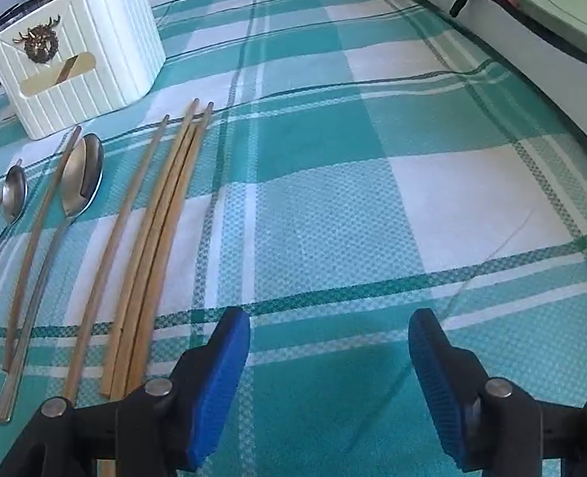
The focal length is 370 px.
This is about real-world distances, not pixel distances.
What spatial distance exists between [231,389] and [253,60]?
1.009 feet

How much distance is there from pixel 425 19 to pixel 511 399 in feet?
1.232

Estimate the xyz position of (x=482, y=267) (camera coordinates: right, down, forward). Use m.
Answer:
(0.078, 0.013, 0.142)

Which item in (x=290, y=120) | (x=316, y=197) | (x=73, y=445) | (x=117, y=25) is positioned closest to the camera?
(x=73, y=445)

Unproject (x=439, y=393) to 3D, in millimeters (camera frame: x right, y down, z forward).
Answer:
(35, 39, 81)

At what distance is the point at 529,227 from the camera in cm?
14.8

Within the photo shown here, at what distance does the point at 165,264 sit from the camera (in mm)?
174

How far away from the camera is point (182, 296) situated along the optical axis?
0.528ft

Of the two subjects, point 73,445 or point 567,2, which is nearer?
point 73,445

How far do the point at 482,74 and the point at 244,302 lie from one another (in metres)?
0.234

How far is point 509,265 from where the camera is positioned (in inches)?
5.45

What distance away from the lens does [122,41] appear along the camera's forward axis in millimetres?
270

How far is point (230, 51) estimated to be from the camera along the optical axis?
35.2 cm

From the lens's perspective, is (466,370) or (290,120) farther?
(290,120)

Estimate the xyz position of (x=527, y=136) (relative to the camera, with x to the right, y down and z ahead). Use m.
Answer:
(0.138, -0.060, 0.183)

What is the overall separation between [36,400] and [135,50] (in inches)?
11.56

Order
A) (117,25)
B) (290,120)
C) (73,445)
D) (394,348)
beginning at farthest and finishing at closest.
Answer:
(117,25) → (290,120) → (394,348) → (73,445)

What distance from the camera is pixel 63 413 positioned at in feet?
0.220

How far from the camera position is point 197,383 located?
0.268 feet

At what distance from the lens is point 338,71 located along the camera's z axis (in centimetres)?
27.5

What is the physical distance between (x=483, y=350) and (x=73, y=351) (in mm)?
174

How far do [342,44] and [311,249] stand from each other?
0.241 m

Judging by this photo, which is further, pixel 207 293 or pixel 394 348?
pixel 207 293
